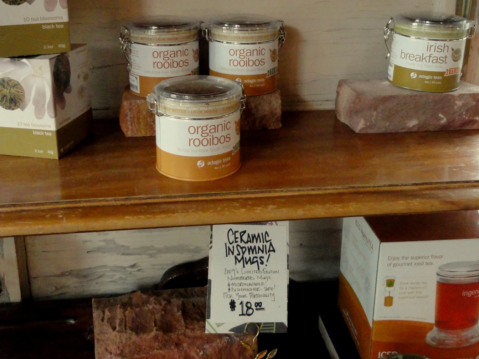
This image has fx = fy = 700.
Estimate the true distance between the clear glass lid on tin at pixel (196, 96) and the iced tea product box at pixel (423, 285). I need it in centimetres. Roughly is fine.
33 cm.
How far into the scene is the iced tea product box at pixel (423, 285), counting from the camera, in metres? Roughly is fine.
0.76 m.
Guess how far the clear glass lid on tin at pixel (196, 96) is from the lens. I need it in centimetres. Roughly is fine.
65 cm.
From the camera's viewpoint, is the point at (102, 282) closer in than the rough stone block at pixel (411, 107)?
No.
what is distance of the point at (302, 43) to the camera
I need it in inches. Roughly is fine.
34 in.
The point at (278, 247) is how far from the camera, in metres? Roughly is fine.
0.78 m.
